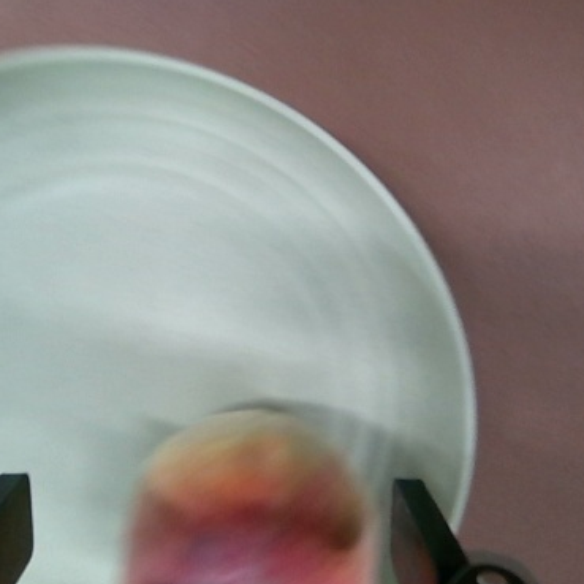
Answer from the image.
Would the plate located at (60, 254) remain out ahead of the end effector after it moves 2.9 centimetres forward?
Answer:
yep
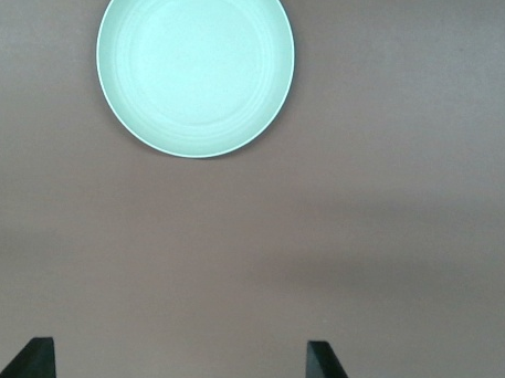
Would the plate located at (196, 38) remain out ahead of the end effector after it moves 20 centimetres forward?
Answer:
yep
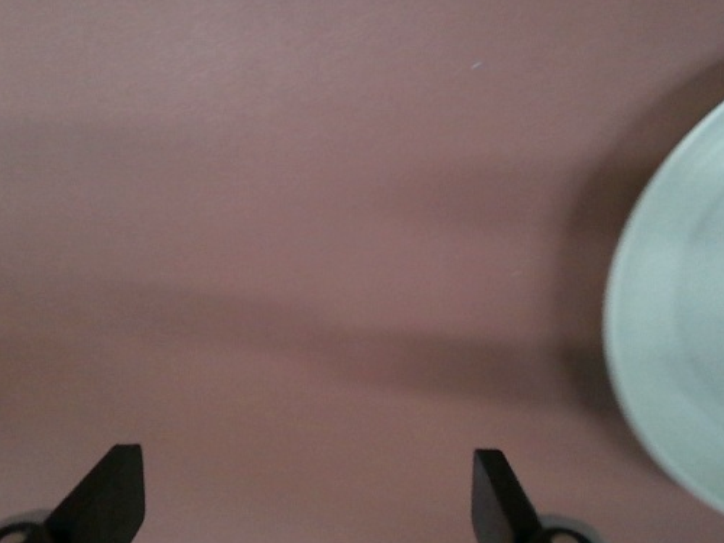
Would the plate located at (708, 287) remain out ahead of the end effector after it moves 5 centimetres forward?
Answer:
yep
